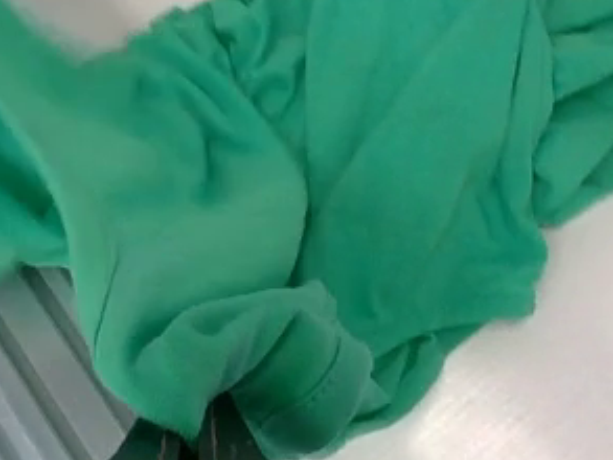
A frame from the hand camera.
1. Which of these two is further from the camera: the surface at 229,404, the surface at 36,383?
a. the surface at 36,383 b. the surface at 229,404
a. the surface at 36,383
2. How far is the surface at 490,63 from where the picture was taken?
a. 0.171 metres b. 0.737 metres c. 0.082 metres d. 0.355 metres
d. 0.355 metres
3. What depth does the camera see the surface at 32,360 at?
a. 0.393 metres b. 0.626 metres
a. 0.393 metres
4. What's the z-distance of the surface at 411,283 from the camera?
a. 0.555 metres b. 0.346 metres
b. 0.346 metres
